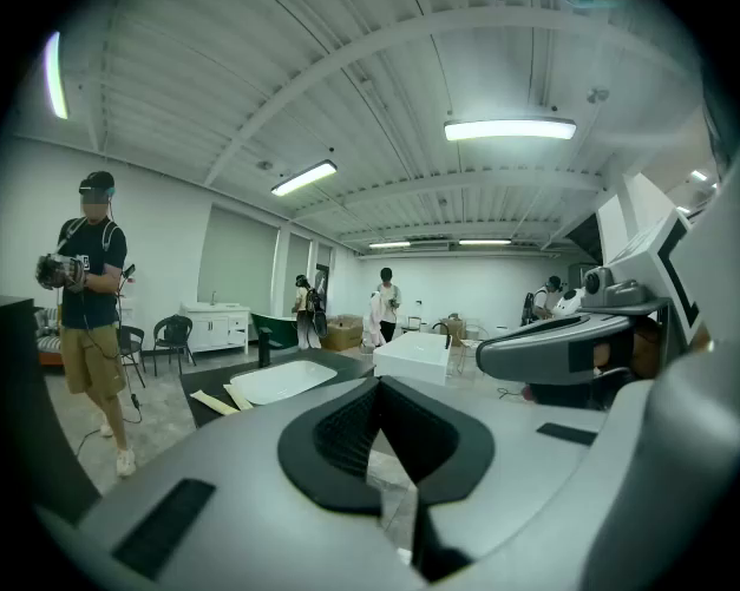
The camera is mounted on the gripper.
distance camera to the point at (434, 231) (meters) = 3.88
depth at the point at (508, 358) (meters) = 0.09
the point at (338, 281) depth from viewpoint (meters) = 5.46
sensor-to-point at (235, 253) distance (meters) = 2.88
